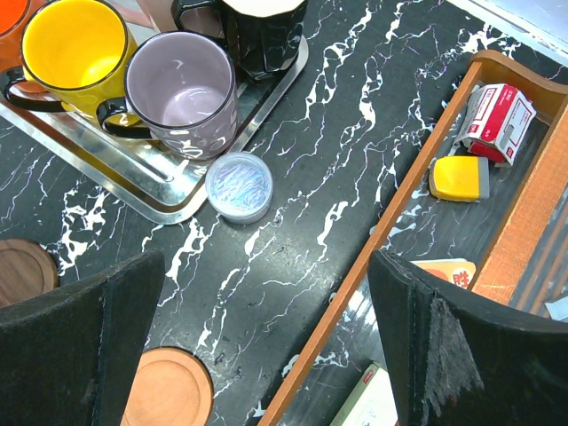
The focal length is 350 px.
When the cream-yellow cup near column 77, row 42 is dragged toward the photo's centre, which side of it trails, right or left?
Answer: Left
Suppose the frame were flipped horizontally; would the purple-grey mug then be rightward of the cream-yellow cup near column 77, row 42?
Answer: No
